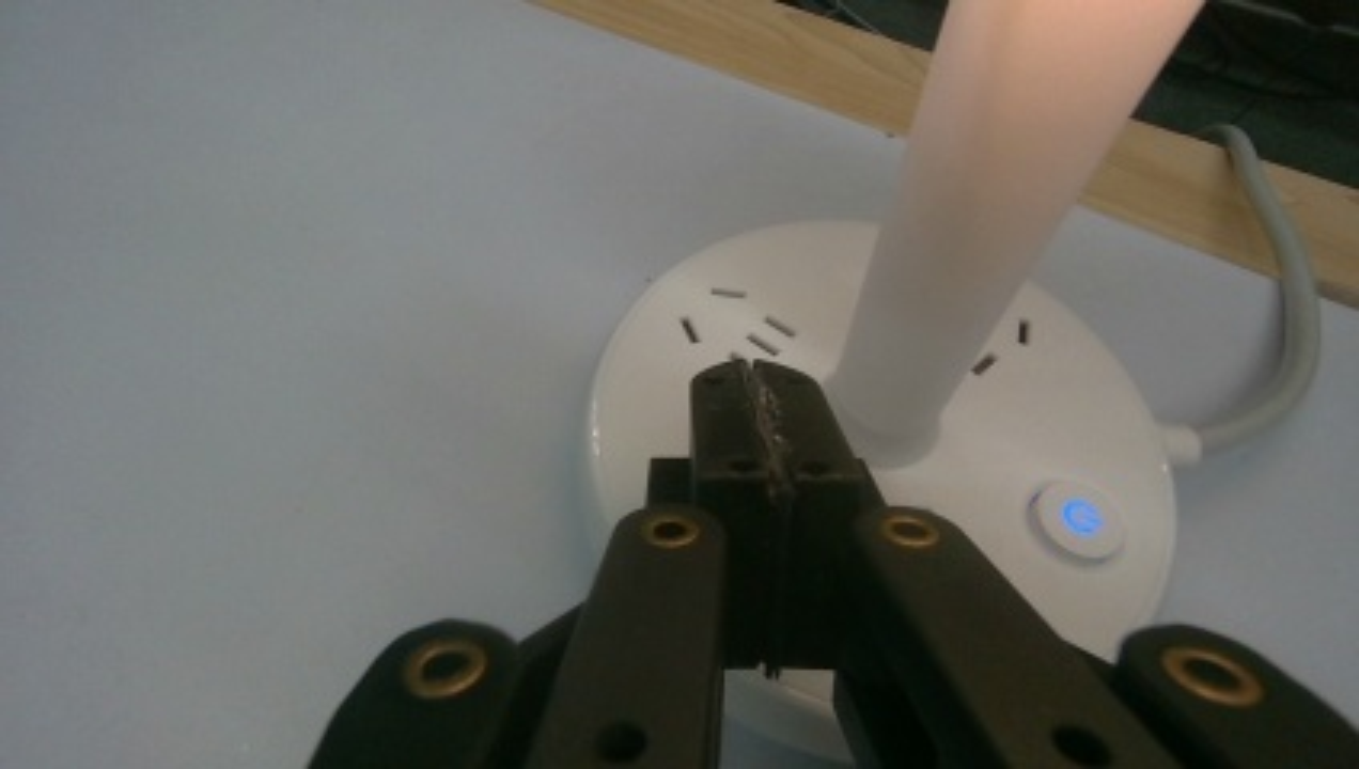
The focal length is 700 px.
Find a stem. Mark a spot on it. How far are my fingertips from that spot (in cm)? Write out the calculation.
Where the fingertips would meet: at (733, 424), depth ~ 11.2 cm
Stem: at (979, 206), depth ~ 8.4 cm
Forward = object depth - fingertip depth = 8.4 - 11.2 = -2.8 cm
Right of the fingertips ~ 2.8 cm
Down from the fingertips ~ -2.8 cm
Distance = sqrt(forward**2 + right**2 + down**2) = sqrt((-2.8)**2 + 2.8**2 + (-2.8)**2) = 4.8 cm
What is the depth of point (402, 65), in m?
0.254
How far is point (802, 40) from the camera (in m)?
0.310
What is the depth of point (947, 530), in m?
0.072
